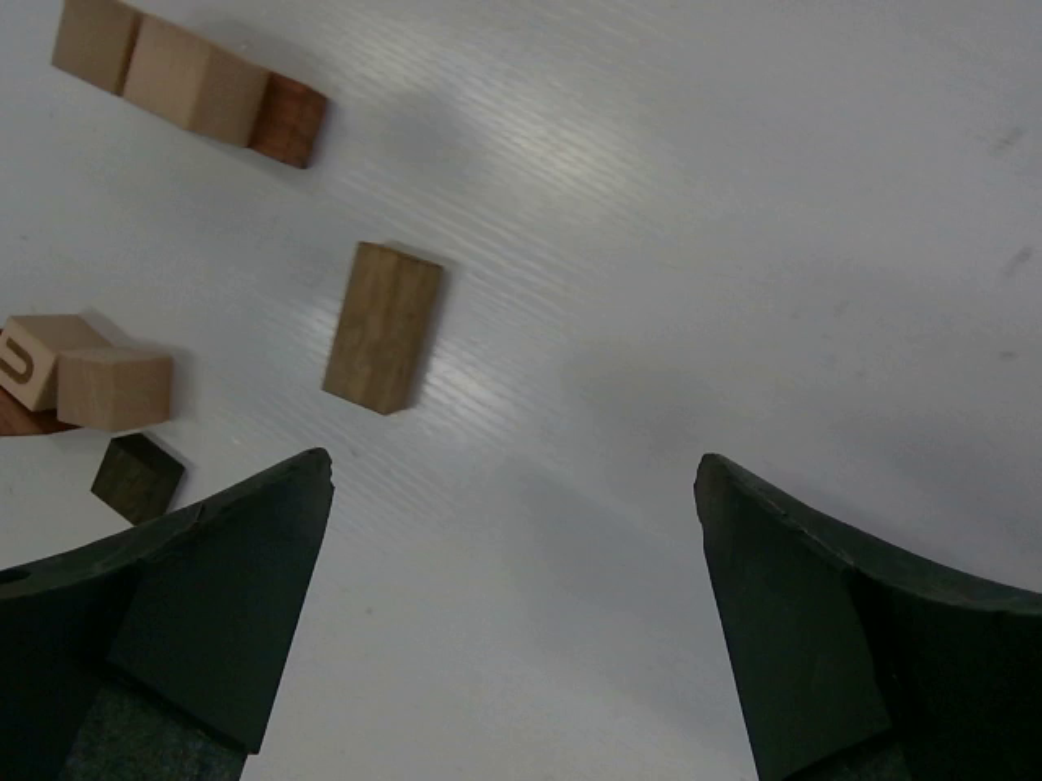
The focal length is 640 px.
Please tell me the depth of the light tan block at (35, 340) as seen from the camera. Report lengths in cm. Just the number. 26.2
Depth of the dark brown block at (290, 114) from the viewer in cm? Just the number. 23.6
Measure the width of the dark brown block at (290, 114) from the image. Report lengths in cm. Just the number. 2.1
